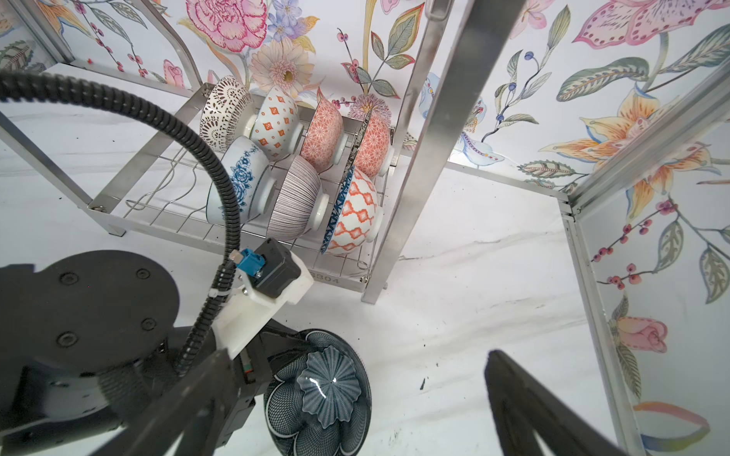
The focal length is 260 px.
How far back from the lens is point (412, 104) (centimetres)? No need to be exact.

39 centimetres

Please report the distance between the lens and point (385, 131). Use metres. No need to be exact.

0.37 metres

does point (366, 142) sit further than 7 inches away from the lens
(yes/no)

yes

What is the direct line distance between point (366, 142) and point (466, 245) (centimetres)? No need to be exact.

23 centimetres

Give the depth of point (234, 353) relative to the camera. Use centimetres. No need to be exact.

20 centimetres

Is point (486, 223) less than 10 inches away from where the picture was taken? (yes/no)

no

